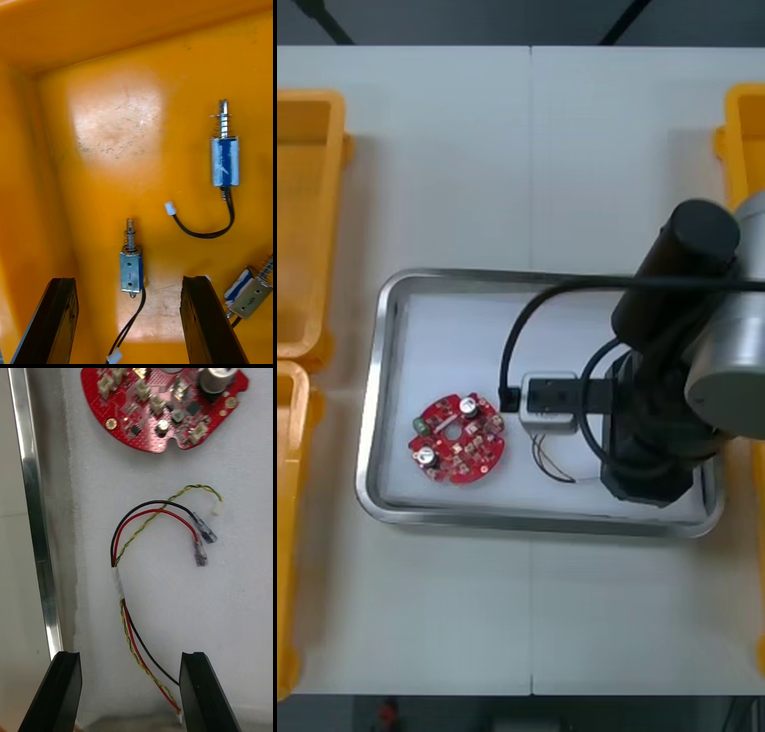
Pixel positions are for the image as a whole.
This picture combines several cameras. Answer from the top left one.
**Is point (x=123, y=232) more remote from the camera than the smooth yellow bin seen at (x=113, y=25)? Reply YES or NO.**
YES.

**Determine the distance from the smooth yellow bin seen at (x=113, y=25) to point (x=161, y=5).**
Approximately 1.1 inches.

**What's the depth of point (x=30, y=26) in this frame?**
Approximately 4.4 inches.

**Range to point (x=79, y=103)?**
Approximately 6.5 inches.

**Checking: how far is point (x=230, y=156) from point (x=123, y=232)?**
Approximately 3.6 inches.

**Estimate the true distance between point (x=30, y=26) and point (x=150, y=232).**
Approximately 5.7 inches.

**How far is point (x=165, y=253) to point (x=79, y=103)?**
Approximately 4.9 inches.

**I want to know how far point (x=230, y=156) is from the camera.**
Approximately 5.6 inches.

